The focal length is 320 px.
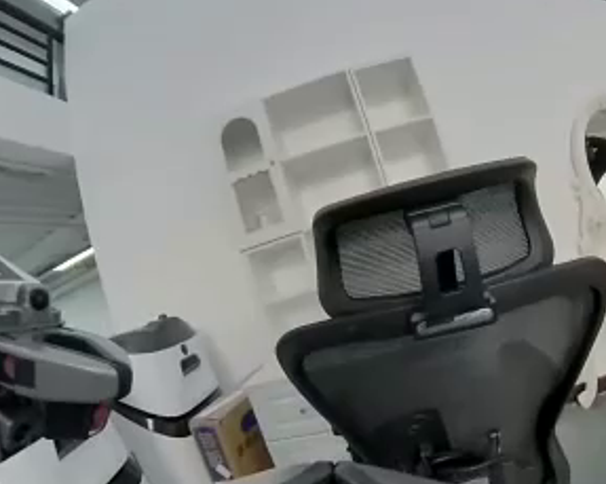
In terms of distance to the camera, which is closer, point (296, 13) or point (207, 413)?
point (207, 413)

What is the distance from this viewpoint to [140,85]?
1880 millimetres

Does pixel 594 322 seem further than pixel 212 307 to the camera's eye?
No

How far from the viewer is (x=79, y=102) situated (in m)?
2.048

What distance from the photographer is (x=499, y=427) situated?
0.465 metres

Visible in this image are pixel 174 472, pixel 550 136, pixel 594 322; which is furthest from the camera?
pixel 550 136

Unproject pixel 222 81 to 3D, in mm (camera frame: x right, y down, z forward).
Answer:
(-445, -891, 1725)

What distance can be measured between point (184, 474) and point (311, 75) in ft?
6.338

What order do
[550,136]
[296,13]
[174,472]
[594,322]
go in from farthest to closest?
[296,13]
[550,136]
[174,472]
[594,322]

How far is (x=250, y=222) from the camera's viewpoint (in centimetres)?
145.8

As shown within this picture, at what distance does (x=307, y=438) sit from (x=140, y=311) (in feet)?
4.437

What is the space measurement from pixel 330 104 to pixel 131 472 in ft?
5.759

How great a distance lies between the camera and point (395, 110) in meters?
1.527

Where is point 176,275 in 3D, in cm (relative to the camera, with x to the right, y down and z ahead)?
(-71.6, 17.3, 175.3)

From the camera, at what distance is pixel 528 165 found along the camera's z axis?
31.5 centimetres

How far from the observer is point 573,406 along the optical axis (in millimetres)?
1189

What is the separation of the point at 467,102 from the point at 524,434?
4.932 feet

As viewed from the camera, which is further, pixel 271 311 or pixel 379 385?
pixel 271 311

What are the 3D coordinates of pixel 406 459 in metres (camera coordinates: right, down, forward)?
(0.207, 0.438, 0.525)

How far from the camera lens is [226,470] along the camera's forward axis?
0.963 meters

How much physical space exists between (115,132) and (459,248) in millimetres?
2234

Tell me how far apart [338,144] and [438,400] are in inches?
44.91

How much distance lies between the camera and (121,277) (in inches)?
74.05
